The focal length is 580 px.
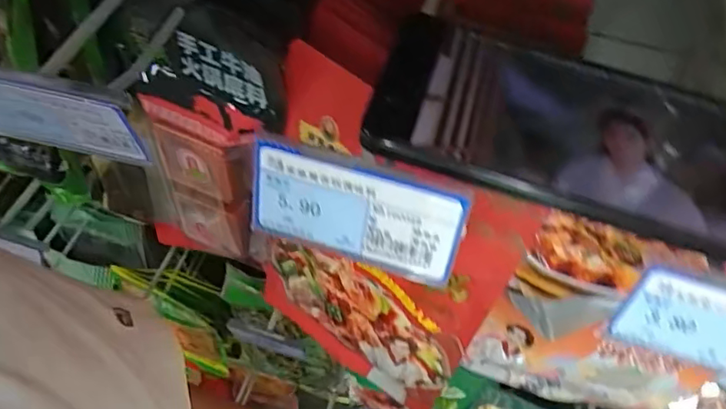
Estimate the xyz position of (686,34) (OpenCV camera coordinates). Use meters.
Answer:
(0.272, -0.142, 0.486)

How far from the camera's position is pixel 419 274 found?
0.720 ft

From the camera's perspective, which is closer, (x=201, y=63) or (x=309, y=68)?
(x=309, y=68)

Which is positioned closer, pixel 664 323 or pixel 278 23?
pixel 664 323

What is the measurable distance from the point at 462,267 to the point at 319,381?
522mm

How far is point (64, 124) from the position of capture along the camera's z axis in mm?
242

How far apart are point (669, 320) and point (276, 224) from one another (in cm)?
15.1

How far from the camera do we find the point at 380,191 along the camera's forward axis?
0.205 metres

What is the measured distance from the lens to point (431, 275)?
217 mm

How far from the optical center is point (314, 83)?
1.062 ft

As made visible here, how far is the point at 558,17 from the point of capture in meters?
0.356

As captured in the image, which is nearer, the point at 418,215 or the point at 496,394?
the point at 418,215

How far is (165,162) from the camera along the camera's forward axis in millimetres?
423

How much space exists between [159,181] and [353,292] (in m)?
0.184

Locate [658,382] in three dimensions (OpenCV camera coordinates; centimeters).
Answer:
(18.4, 11.1, 35.8)

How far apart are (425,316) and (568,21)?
0.203m

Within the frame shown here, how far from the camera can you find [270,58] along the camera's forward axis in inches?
14.46

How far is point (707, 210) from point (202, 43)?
269mm

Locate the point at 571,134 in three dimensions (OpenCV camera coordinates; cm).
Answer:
(8.0, -2.7, 22.2)

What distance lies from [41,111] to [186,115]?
0.455 ft

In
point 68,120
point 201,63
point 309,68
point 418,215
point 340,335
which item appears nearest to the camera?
point 418,215

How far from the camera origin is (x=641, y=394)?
37.2 centimetres

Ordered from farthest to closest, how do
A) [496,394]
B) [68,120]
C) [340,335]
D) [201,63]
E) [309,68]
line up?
[496,394] → [340,335] → [201,63] → [309,68] → [68,120]
